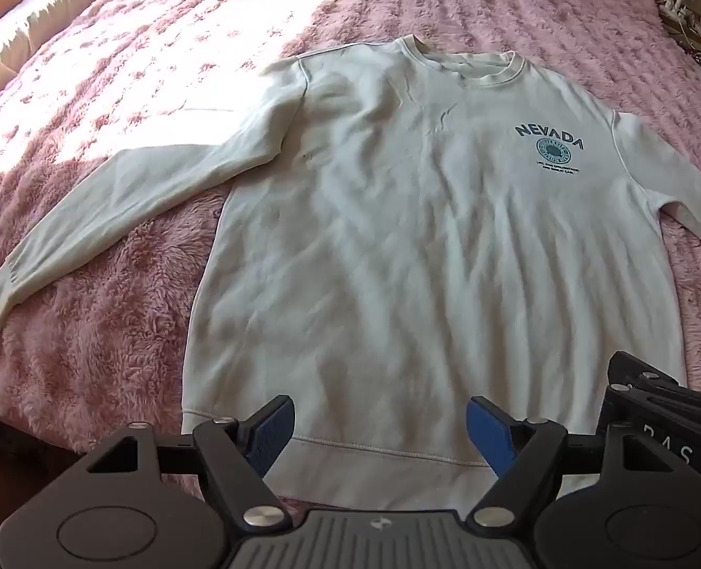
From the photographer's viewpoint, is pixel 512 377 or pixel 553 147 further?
pixel 553 147

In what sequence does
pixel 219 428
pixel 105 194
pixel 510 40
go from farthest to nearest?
pixel 510 40 → pixel 105 194 → pixel 219 428

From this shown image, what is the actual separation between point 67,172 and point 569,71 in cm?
81.7

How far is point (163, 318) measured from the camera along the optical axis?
0.333 meters

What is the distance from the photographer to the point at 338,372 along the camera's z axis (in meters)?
0.310

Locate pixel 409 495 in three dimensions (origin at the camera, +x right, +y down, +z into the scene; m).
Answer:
(0.044, 0.163, 0.271)

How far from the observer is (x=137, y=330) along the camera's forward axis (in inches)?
13.00

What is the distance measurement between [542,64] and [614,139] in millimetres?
199

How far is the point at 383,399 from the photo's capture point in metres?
0.301

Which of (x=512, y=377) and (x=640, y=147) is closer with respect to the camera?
(x=512, y=377)

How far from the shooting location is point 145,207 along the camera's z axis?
387mm

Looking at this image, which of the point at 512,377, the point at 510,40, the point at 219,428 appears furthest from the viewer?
the point at 510,40

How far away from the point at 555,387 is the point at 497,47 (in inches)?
23.01

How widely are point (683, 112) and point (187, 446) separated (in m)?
0.919

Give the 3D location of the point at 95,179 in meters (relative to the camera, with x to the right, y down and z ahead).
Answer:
(-0.334, -0.142, 0.423)

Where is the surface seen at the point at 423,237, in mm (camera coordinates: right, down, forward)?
(69, -45, 371)

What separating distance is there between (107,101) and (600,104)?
79.5cm

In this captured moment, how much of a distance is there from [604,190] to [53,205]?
28.20 inches

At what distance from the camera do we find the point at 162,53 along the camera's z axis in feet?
1.855

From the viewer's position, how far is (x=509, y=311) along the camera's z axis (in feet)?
1.093

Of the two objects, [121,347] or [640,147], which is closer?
[121,347]

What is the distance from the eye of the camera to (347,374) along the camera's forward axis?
309mm

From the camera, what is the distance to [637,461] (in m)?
0.069
